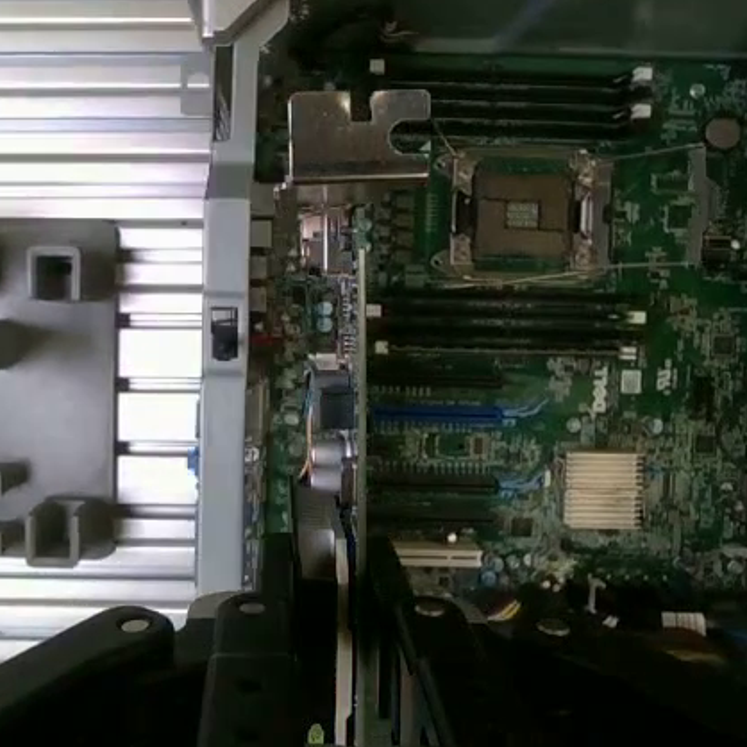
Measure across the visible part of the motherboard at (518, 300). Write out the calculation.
True span: about 30.2 cm
Endpoints: (510, 587), (526, 60)
Span in pixels = sqrt((526 - 510)^2 + (587 - 60)^2) = 527 px
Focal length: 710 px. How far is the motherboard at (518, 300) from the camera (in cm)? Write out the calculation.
Depth = focal length * true span / span in pixels = 710 * 30.2 / 527 = 40.7 cm
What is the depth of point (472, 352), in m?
0.405
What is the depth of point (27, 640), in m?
0.434
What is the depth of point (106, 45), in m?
0.423
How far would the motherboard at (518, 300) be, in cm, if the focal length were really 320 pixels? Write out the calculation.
Depth = focal length * true span / span in pixels = 320 * 30.2 / 527 = 18.3 cm
